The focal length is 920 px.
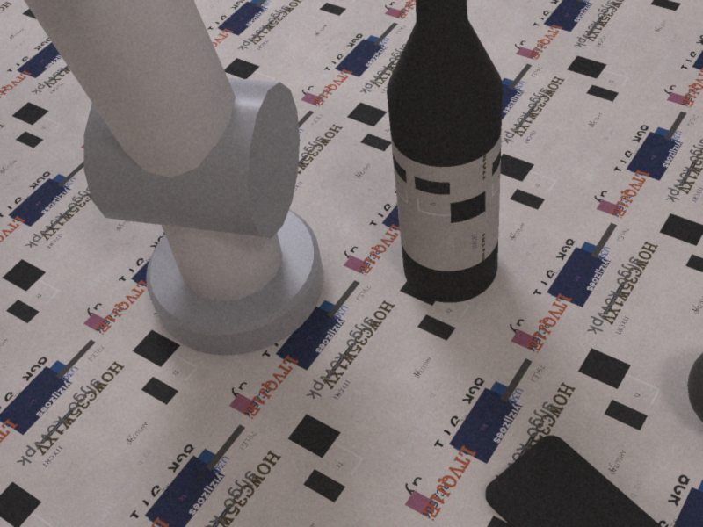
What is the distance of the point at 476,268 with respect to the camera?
70.1 centimetres

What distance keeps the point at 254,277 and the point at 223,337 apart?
0.050 meters

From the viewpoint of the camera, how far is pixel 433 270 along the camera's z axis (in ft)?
2.295

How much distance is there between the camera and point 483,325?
27.95 inches

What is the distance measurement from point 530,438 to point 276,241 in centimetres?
23.8

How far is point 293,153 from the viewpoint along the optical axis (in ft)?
2.189

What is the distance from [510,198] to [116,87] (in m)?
0.388

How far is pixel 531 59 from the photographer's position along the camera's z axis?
0.904 metres

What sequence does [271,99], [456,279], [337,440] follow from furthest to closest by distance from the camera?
[456,279], [337,440], [271,99]

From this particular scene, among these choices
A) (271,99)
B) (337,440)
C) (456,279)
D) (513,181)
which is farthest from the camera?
(513,181)

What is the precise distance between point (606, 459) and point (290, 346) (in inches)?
9.76

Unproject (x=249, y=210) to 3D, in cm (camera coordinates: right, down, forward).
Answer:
(-6.6, -3.4, 59.4)

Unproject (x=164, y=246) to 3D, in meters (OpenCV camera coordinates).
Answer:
(-0.152, -0.014, 0.749)

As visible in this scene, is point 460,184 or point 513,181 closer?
point 460,184

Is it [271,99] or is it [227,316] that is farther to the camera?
[227,316]

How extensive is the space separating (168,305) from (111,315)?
7.2cm

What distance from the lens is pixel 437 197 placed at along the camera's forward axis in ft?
2.085

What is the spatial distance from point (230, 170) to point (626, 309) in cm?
32.5

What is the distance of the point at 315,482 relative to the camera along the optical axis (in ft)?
2.103

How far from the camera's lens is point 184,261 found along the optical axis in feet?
2.240

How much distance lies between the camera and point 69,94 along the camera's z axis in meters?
0.945

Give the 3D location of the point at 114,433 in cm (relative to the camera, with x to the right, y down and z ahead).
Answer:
(-17.5, 12.6, 68.3)

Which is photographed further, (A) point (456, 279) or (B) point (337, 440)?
(A) point (456, 279)
